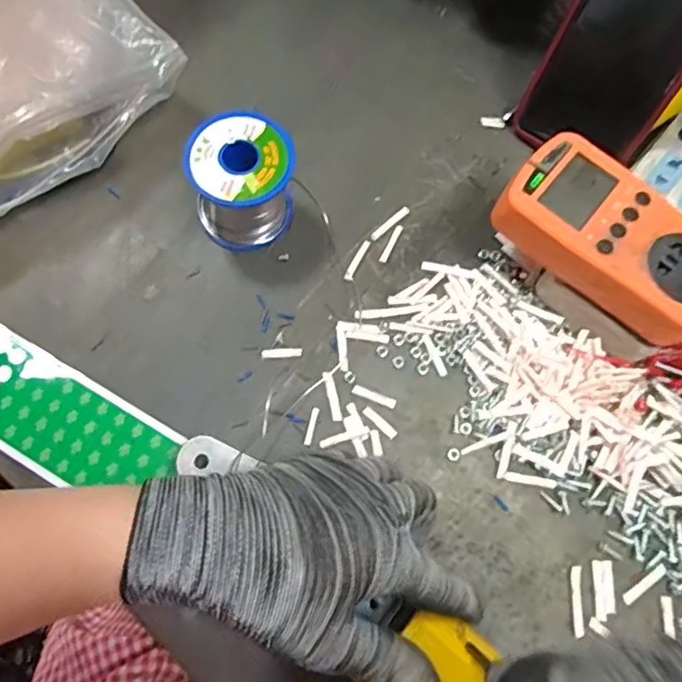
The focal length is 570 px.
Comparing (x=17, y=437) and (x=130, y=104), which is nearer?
(x=17, y=437)

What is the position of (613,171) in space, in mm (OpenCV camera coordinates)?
(155, -98, 340)

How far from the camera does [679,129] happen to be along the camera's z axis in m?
0.401

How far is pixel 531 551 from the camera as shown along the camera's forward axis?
348 mm

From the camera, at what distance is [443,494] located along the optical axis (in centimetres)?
35.0

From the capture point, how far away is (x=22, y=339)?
344 millimetres

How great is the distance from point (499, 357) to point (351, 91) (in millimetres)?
233

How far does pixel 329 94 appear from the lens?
431 mm

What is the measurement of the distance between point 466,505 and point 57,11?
15.36 inches

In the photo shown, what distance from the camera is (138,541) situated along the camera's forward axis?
0.226 meters

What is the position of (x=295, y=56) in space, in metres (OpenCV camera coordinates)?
(-0.036, -0.224, 0.434)

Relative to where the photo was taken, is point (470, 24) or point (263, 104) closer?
point (263, 104)

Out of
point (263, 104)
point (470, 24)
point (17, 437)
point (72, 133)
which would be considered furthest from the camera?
point (470, 24)

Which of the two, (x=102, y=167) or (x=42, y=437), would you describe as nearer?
(x=42, y=437)

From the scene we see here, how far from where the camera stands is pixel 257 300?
0.376m

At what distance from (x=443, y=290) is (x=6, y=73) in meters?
0.309

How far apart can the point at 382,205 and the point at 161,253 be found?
15.9 centimetres

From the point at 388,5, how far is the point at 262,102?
150 millimetres

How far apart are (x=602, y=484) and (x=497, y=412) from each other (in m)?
0.071

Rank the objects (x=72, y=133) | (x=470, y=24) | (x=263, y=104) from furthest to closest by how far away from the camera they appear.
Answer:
(x=470, y=24) > (x=263, y=104) > (x=72, y=133)

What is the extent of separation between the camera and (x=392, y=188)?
40.9 centimetres

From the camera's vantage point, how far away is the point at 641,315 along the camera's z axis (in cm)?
33.2

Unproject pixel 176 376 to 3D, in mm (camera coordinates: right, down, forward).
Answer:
(-105, 22, 358)
